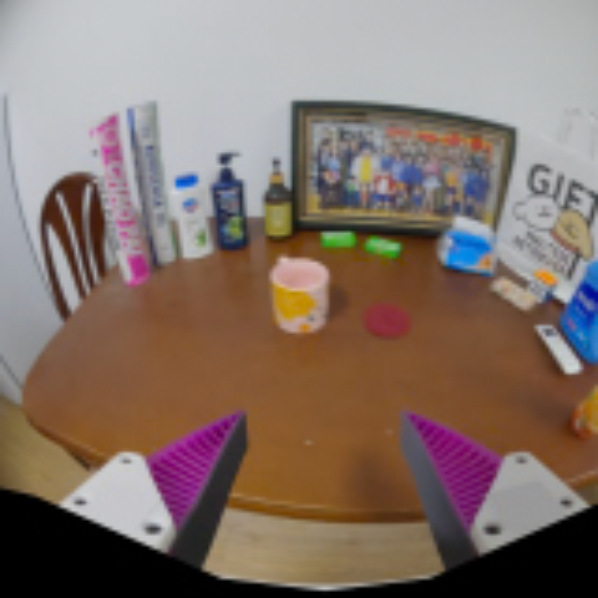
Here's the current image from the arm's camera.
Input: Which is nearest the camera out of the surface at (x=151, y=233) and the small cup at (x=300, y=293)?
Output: the small cup at (x=300, y=293)
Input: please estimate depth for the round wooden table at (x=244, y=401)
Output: 45.6 cm
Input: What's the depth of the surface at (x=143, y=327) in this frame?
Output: 58.8 cm
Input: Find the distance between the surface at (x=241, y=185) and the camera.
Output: 72.2 cm
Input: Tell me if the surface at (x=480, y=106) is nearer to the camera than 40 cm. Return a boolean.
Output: false
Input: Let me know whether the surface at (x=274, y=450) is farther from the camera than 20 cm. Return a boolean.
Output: true
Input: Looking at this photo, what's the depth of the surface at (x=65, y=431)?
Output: 38.7 cm
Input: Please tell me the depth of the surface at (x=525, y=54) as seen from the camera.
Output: 56.1 cm
